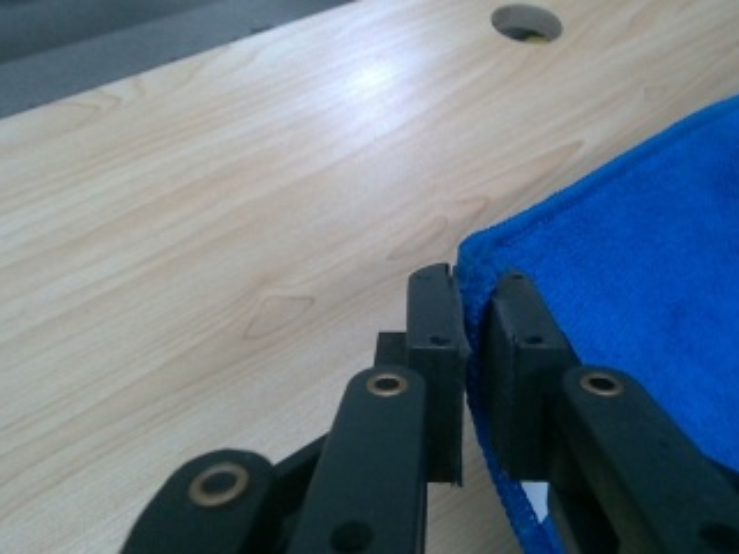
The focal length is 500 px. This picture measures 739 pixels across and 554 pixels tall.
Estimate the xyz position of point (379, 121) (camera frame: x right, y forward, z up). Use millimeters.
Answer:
(6, 276, 86)

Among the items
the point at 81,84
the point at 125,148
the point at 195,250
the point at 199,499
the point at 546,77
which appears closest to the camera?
the point at 199,499

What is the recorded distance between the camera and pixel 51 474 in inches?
6.93

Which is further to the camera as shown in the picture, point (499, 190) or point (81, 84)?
point (81, 84)

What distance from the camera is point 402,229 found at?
0.233 metres

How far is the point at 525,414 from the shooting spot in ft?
0.252

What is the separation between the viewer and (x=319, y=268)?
22.1 cm

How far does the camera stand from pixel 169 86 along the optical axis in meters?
0.292

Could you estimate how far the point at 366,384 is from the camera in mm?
71

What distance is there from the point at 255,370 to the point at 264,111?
0.503ft

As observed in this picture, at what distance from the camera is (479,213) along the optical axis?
238 millimetres

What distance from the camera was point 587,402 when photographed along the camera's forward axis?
0.065m

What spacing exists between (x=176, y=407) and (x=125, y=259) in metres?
0.075

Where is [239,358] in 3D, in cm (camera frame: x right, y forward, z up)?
(-5.0, 19.8, -3.2)

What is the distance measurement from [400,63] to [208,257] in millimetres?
172

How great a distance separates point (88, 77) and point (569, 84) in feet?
4.255

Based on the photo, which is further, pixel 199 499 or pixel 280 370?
pixel 280 370
